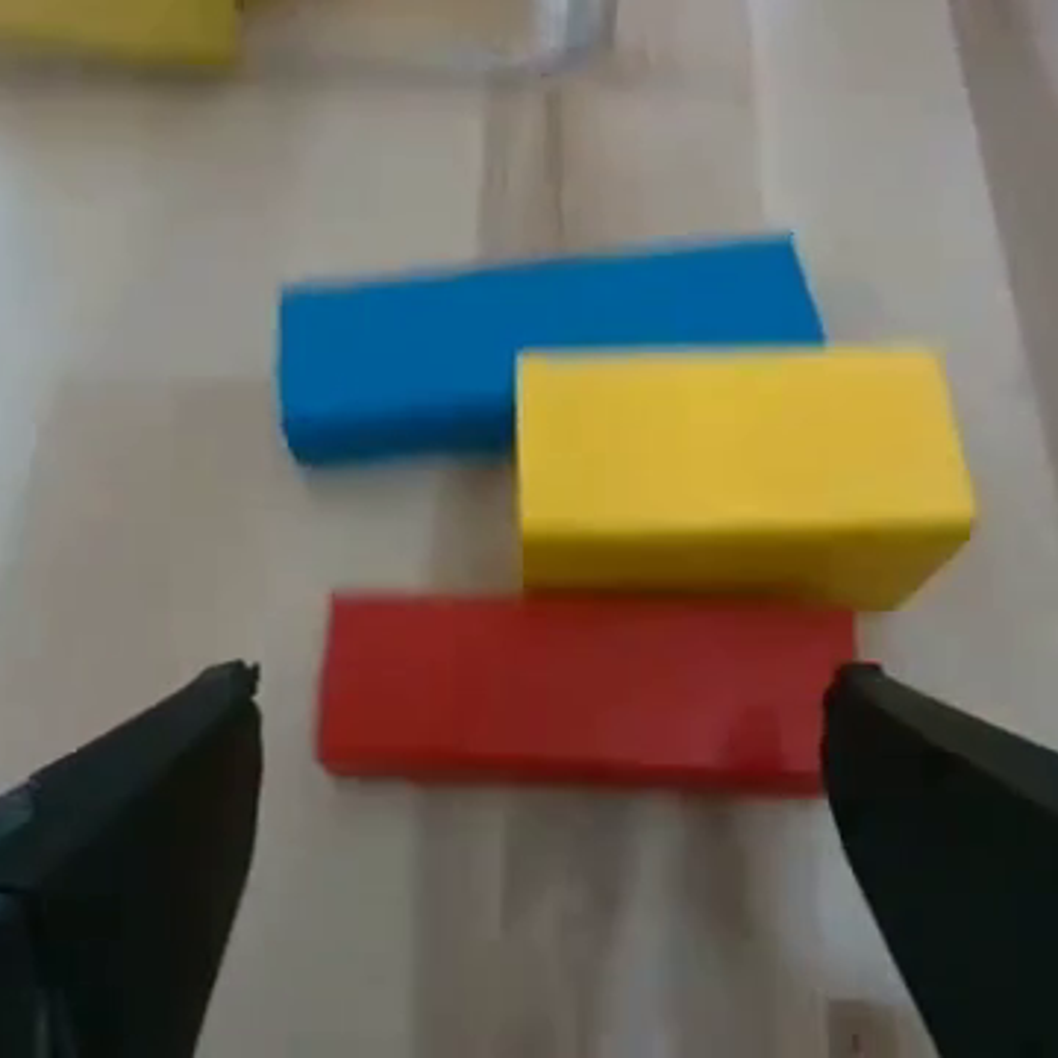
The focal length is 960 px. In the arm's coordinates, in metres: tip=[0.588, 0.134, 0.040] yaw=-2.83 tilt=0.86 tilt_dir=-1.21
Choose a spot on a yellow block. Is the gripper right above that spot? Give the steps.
Yellow block: pixel (730, 471)
Where the gripper would land: (546, 764)
Gap right in the image ≈ 0.027 m
Gap up in the image ≈ 0.034 m
Image right, in the arm's axes = (cos(yaw), sin(yaw)) = (cos(-2.83), sin(-2.83)) = (-0.952, -0.307)
Image up, in the arm's axes = (-sin(yaw), cos(yaw)) = (0.307, -0.952)
Move = gap right × image right + gap up × image up = 0.027 × (-0.952, -0.307) + 0.034 × (0.307, -0.952) = (-0.015, -0.041) m
Target = tip + move = (0.588, 0.134) + (-0.015, -0.041) = (0.573, 0.093) m
Length of the move = √((-0.015)² + (-0.041)²) = 0.044 m
Lined up (within 0.02 m)? 0.044 ≥ 0.02, so no
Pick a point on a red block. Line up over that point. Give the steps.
Red block: pixel (624, 692)
Where the gripper would land: (546, 764)
Gap right in the image ≈ 0.012 m
Gap up in the image ≈ 0.010 m
Image right, in the arm's axes = (cos(yaw), sin(yaw)) = (cos(-2.83), sin(-2.83)) = (-0.952, -0.307)
Image up, in the arm's axes = (-sin(yaw), cos(yaw)) = (0.307, -0.952)
Move = gap right × image right + gap up × image up = 0.012 × (-0.952, -0.307) + 0.010 × (0.307, -0.952) = (-0.008, -0.013) m
Target = tip + move = (0.588, 0.134) + (-0.008, -0.013) = (0.580, 0.121) m
Length of the move = √((-0.008)² + (-0.013)²) = 0.015 m
Lined up to begin with (within 0.02 m)? 0.015 < 0.02, so yes
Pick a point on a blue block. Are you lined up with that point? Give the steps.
Blue block: pixel (398, 368)
Where the gripper would land: (546, 764)
Gap right in the image ≈ -0.021 m
Gap up in the image ≈ 0.065 m
Image right, in the arm's axes = (cos(yaw), sin(yaw)) = (cos(-2.83), sin(-2.83)) = (-0.952, -0.307)
Image up, in the arm's axes = (-sin(yaw), cos(yaw)) = (0.307, -0.952)
Move = gap right × image right + gap up × image up = -0.021 × (-0.952, -0.307) + 0.065 × (0.307, -0.952) = (0.040, -0.055) m
Target = tip + move = (0.588, 0.134) + (0.040, -0.055) = (0.628, 0.079) m
Length of the move = √(0.040² + (-0.055)²) = 0.068 m
Lined up (within 0.02 m)? 0.068 ≥ 0.02, so no
